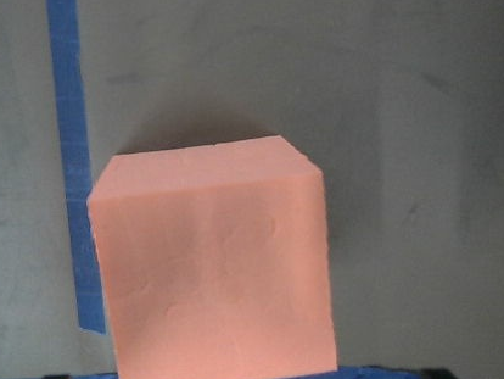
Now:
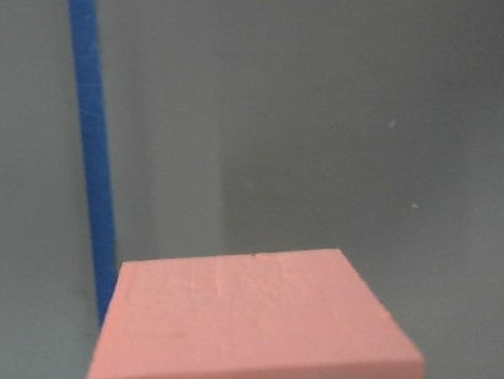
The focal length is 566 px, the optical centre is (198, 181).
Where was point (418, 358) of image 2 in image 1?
moved
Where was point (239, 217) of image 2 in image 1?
out of view
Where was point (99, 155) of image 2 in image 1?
out of view
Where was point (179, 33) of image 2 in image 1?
out of view
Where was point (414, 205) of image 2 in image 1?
out of view
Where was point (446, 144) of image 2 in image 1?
out of view
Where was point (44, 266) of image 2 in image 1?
out of view
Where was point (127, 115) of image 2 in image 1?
out of view
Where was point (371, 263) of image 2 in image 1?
out of view
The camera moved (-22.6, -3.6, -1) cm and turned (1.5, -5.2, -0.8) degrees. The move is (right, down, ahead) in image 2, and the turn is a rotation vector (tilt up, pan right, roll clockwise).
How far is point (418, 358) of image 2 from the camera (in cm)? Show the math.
Same point in image 1: it moved, so can't triangulate
Depth by eye ≈ 11.0 cm
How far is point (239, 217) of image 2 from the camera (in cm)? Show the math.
Same point in image 1: out of view, so can't triangulate
Depth by eye ≈ 21.7 cm
